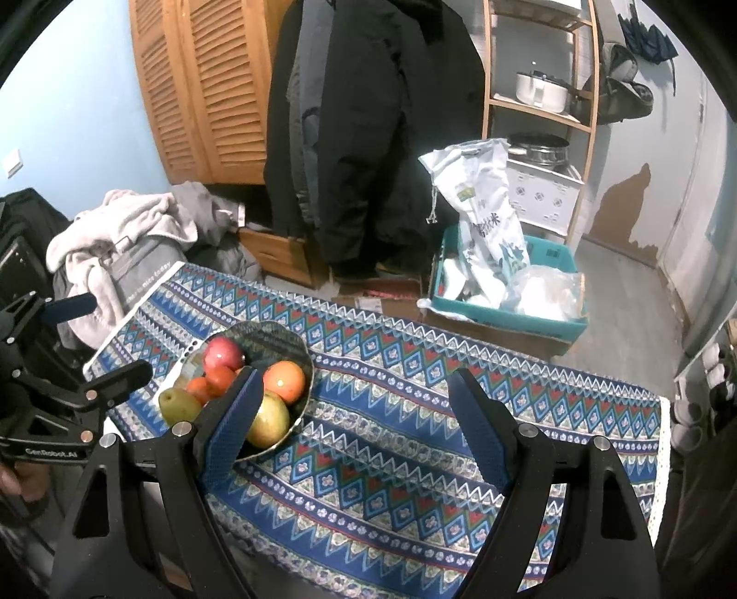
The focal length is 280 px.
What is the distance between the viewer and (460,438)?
0.339 meters

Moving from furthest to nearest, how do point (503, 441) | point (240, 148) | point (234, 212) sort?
point (234, 212) → point (240, 148) → point (503, 441)

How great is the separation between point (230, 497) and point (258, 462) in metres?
0.068

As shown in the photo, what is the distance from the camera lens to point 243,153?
2.496 feet

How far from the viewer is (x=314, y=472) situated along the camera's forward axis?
301 millimetres

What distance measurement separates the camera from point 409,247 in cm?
69.0

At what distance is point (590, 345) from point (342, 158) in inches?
41.10

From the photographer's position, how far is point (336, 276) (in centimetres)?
104.4

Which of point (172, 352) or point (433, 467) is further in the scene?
point (172, 352)

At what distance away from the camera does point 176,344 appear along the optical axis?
494 millimetres

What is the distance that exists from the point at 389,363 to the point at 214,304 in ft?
1.253

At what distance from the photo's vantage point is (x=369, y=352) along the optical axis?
42.3cm

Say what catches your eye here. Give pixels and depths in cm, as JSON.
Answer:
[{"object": "bowl", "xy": [272, 335], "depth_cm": 46.5}]

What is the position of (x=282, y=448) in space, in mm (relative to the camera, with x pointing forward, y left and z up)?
(338, 100, -203)

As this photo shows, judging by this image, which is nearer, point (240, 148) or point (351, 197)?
point (351, 197)

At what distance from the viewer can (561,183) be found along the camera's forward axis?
1.711 feet

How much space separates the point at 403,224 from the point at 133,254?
2.228 ft

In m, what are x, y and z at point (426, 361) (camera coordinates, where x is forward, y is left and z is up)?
(0.414, -0.106, -0.095)
